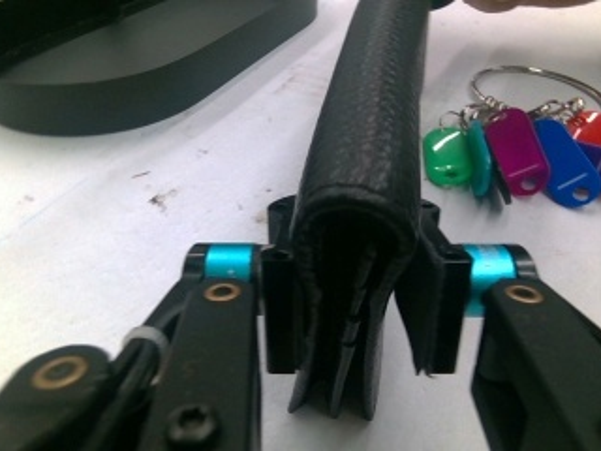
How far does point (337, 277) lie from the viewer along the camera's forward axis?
0.273 feet

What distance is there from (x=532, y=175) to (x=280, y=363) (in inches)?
6.49

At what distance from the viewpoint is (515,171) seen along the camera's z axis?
194mm

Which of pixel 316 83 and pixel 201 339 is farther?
pixel 316 83

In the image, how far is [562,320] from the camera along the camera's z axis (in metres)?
0.064

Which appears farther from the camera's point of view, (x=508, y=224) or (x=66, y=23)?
(x=66, y=23)

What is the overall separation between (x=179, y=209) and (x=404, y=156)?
130mm

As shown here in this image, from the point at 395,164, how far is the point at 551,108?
173mm

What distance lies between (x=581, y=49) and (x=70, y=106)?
375 millimetres

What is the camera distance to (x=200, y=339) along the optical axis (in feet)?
0.202

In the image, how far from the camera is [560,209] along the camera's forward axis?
0.626 ft

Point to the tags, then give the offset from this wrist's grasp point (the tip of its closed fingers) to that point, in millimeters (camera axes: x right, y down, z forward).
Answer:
(538, 155), offset (100, -41, 77)

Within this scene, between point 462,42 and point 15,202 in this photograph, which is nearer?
point 15,202

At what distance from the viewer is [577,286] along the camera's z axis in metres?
0.160

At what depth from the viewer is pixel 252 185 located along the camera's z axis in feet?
0.652

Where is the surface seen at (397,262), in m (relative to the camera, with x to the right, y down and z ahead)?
(0.019, 0.007, 0.078)

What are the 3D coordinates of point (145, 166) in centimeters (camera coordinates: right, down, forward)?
(-7.8, -3.0, 20.7)

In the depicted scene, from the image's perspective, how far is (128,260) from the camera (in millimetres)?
165
